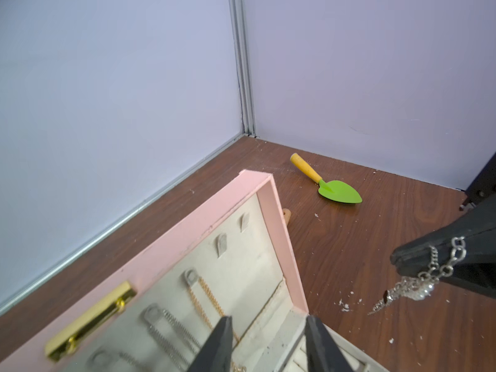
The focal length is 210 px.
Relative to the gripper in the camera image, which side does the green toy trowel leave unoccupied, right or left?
left
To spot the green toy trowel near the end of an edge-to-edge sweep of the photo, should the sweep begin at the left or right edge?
left
